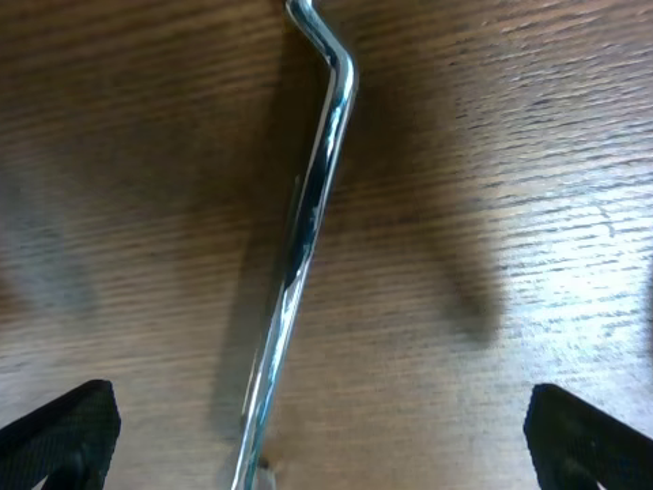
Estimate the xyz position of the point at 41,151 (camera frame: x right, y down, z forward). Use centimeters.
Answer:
(-6.1, -2.0, 9.3)

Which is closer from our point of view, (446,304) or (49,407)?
(49,407)

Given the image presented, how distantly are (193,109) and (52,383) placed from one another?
0.304 ft

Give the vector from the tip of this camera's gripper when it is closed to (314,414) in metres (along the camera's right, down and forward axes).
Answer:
(-0.002, 0.013, 0.030)

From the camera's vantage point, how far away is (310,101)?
0.086 m

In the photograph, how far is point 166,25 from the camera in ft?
0.266

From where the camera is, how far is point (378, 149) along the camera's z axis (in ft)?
0.294

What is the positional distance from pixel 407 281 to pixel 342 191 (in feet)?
0.088

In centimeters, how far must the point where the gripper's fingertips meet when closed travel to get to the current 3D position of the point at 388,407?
3.5

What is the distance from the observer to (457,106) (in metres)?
0.085

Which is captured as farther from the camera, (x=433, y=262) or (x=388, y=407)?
(x=388, y=407)

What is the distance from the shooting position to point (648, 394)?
0.115 meters

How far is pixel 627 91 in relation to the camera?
8.2 cm

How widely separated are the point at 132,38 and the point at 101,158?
0.026 m

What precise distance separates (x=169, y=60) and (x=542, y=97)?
7.1cm

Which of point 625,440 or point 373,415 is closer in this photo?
point 625,440

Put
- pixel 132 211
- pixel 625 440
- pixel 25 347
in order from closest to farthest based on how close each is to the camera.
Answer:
pixel 625 440 < pixel 132 211 < pixel 25 347

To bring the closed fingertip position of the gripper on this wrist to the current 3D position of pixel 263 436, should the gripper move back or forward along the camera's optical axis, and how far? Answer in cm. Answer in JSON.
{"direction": "forward", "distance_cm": 3.5}

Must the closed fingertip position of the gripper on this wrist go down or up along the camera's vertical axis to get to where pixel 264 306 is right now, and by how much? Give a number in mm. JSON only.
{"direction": "up", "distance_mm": 19}

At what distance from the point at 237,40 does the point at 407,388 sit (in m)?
0.093

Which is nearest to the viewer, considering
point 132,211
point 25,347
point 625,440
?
point 625,440

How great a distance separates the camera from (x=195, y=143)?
91mm

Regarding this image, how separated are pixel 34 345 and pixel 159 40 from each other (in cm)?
9.0

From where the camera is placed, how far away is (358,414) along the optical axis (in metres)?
0.124

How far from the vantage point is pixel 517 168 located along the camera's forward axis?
0.090m

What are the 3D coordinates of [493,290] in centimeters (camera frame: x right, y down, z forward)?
(3.9, 1.1, 10.3)

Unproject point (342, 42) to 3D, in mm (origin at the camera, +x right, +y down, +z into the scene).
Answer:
(3, -37, 81)
